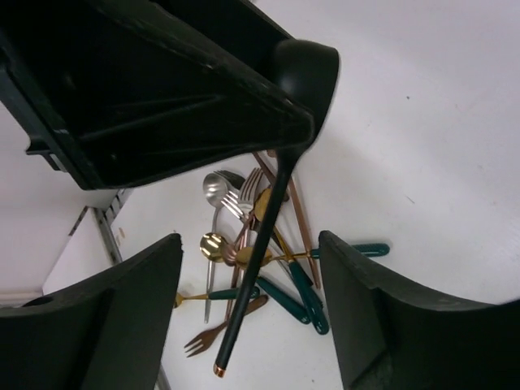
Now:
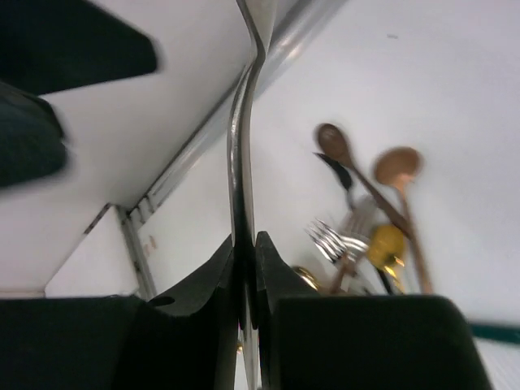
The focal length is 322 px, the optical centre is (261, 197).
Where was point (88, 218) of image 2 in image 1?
[71, 221]
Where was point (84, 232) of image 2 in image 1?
[69, 234]
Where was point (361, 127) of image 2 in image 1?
hidden
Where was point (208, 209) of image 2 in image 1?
[159, 198]
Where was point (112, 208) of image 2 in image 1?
[89, 210]
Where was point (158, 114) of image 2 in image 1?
hidden
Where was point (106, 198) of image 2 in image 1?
[84, 202]
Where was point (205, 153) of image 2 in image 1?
hidden
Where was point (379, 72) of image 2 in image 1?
hidden
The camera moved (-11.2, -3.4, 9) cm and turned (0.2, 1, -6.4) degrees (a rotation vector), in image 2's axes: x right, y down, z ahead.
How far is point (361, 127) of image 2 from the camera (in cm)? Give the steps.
Match in image 1: hidden, so can't triangulate
Estimated depth: about 37.0 cm
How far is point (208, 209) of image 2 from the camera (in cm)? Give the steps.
Match in image 1: (159, 198)
Lens distortion: small
Without the rotation = (159, 198) rotated by (-0.2, -1, 6.4) degrees = (153, 187)
Parallax in x = 153 - 208 = -55 px
Pixels from centre = 153 - 261 = -108 px
Depth = (focal length * move right - pixels from centre * move ahead) / parallax = (322 * (-11.2) - (-108) * 9) / (-55) = (-3606.4 - (-972)) / (-55) = -2634.4 / (-55) = 47.9 cm
